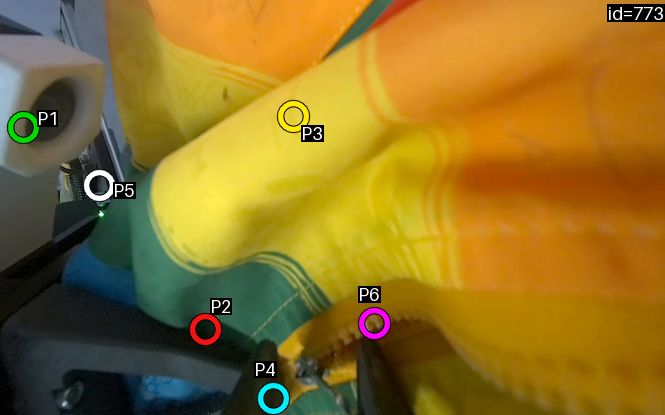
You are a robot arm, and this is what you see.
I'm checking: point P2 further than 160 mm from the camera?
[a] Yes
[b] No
b
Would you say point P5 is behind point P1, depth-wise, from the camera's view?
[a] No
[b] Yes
b
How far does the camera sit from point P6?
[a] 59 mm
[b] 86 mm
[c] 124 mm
b
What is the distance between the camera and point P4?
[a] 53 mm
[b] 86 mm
b
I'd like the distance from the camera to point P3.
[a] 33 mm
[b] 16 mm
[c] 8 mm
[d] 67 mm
d
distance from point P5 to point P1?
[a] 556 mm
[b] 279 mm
b
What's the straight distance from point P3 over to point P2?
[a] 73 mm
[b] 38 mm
a
